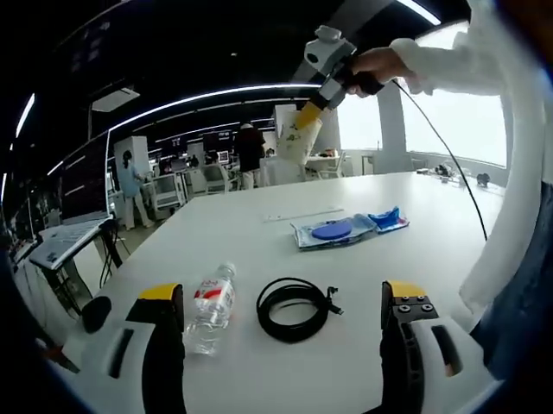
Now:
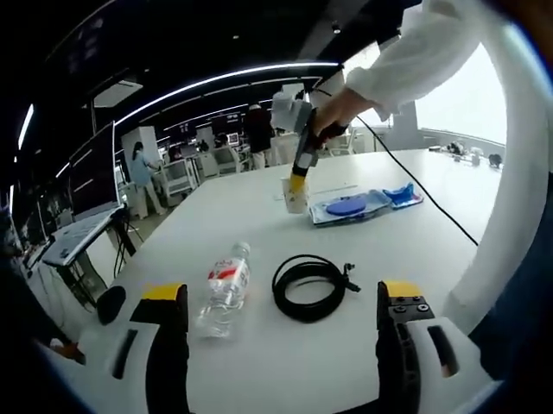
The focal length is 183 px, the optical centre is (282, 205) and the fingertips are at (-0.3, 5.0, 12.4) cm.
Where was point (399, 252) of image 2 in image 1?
[383, 275]
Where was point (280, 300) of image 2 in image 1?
[264, 321]
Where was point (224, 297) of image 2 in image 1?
[209, 316]
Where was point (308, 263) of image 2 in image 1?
[293, 286]
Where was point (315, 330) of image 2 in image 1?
[299, 350]
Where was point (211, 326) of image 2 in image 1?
[196, 343]
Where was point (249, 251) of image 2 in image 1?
[234, 272]
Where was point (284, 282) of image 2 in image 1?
[268, 304]
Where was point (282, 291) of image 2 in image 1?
[267, 313]
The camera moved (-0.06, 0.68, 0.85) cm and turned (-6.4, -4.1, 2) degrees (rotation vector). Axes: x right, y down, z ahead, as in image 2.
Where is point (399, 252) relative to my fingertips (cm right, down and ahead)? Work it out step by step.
Same point in image 1: (383, 275)
Lens distortion: too large to triangulate
Depth ≈ 27.2 cm
Right of the camera ≈ 21.0 cm
Down from the camera ≈ 8.5 cm
From the fingertips = (right, down, depth) − fingertips = (21.0, 8.5, 27.2) − (-0.3, 5.0, 12.4) = (21.3, 3.5, 14.8) cm
Would the fingertips close on that exact spot? no
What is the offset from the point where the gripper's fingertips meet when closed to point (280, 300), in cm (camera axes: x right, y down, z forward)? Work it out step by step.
Same point in image 1: (264, 321)
Lens distortion: too large to triangulate
Depth ≈ 22.6 cm
Right of the camera ≈ -0.3 cm
Down from the camera ≈ 13.1 cm
From the fingertips = (right, down, depth) − fingertips = (-0.3, 13.1, 22.6) − (-0.3, 5.0, 12.4) = (0.0, 8.1, 10.2) cm
Would the fingertips close on that exact spot? no
